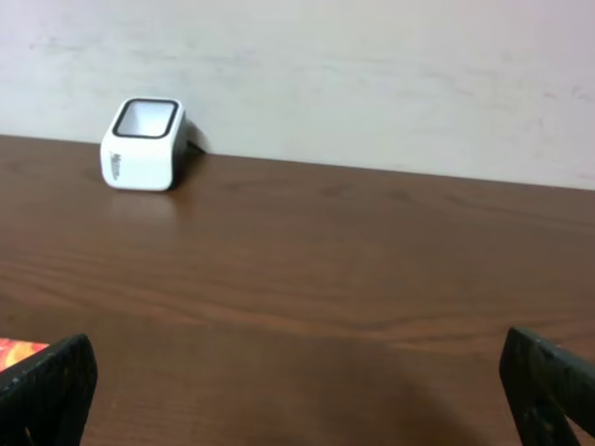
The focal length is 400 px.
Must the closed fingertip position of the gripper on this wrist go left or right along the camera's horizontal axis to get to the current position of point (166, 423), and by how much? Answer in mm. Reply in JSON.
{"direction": "left", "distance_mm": 80}

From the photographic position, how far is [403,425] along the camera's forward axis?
25.8 centimetres

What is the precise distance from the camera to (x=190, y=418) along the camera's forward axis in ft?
0.83

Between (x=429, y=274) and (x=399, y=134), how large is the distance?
9.42 inches

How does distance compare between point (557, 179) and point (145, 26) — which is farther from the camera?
point (557, 179)

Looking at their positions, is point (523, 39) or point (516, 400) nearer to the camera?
point (516, 400)

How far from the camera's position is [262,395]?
0.27 metres

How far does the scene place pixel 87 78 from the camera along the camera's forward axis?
0.56m

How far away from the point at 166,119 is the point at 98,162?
13.5 cm

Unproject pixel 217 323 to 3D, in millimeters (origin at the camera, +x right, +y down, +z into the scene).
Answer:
(-64, 81, 320)

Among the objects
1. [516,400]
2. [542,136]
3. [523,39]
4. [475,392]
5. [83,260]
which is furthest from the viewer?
[542,136]

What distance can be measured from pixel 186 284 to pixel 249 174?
232 mm

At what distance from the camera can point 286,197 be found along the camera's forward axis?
50.3 centimetres

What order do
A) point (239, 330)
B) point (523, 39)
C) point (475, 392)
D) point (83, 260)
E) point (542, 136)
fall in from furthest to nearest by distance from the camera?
1. point (542, 136)
2. point (523, 39)
3. point (83, 260)
4. point (239, 330)
5. point (475, 392)

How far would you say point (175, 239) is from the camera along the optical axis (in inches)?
16.31

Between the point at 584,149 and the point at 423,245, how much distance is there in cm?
30.2

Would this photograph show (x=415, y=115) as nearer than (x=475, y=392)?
No

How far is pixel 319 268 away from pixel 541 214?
31.1cm

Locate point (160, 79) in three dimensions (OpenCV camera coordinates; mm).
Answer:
(-190, -199, 552)

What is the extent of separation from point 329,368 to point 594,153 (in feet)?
1.62

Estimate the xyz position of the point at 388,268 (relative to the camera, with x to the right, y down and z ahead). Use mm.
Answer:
(89, 44, 394)

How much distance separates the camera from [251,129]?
1.890 ft

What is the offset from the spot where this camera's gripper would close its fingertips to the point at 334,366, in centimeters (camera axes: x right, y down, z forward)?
(2.8, 7.0, 19.8)

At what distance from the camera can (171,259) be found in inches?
15.20

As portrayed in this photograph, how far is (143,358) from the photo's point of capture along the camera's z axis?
28.9 cm

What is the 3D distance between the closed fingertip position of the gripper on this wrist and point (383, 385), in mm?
212

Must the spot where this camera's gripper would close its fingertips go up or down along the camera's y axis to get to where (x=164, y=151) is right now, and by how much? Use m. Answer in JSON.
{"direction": "up", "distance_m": 0.117}
